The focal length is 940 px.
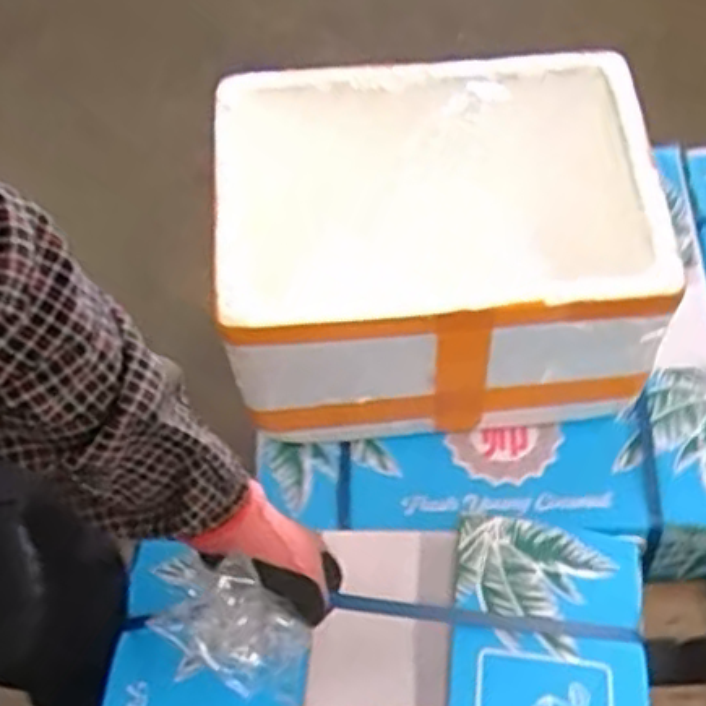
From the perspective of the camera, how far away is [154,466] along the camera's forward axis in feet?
1.75

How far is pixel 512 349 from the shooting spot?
2.422 ft

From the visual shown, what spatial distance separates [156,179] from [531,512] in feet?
2.77

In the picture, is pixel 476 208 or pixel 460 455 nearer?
pixel 476 208

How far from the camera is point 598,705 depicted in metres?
0.68

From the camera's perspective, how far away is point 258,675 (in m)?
0.62

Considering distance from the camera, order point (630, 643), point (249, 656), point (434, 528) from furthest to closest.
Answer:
point (434, 528) > point (630, 643) > point (249, 656)

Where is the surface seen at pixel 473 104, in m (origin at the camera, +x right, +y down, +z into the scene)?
(0.099, -0.201, 0.780)

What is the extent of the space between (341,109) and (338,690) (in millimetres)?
462

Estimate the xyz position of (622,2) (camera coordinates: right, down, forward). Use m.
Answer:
(0.420, -0.542, 1.479)

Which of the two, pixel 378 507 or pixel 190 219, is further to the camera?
pixel 190 219

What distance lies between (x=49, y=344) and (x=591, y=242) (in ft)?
1.37

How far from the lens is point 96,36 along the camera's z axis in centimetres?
151.5

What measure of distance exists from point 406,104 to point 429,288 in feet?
0.62

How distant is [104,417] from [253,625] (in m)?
0.20

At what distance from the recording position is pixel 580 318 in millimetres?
680

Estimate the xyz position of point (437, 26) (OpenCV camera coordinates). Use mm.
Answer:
(132, -492, 1473)

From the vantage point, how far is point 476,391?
0.79 metres

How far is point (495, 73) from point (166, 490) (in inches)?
17.77

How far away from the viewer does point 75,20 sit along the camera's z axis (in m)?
1.55

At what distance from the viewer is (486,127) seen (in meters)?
0.78

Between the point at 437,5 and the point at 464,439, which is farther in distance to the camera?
the point at 437,5

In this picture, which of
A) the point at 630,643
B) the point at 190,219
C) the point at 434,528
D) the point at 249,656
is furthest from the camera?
the point at 190,219
